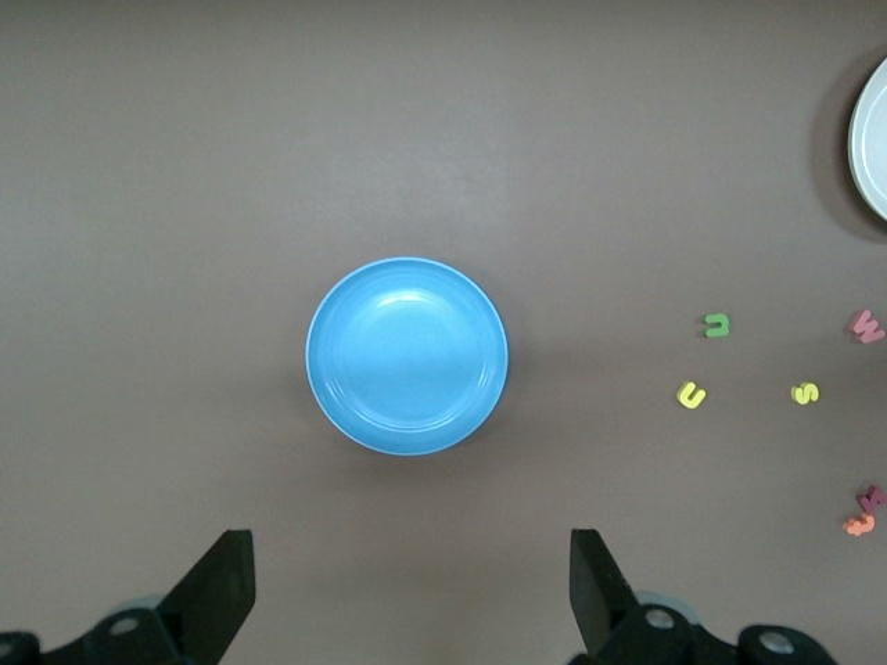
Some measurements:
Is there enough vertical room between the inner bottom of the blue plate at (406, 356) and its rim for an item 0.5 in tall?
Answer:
Yes.
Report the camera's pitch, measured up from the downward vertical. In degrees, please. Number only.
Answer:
7
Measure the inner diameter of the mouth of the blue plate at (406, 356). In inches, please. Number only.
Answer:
7.3
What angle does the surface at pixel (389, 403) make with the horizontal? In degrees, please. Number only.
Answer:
4
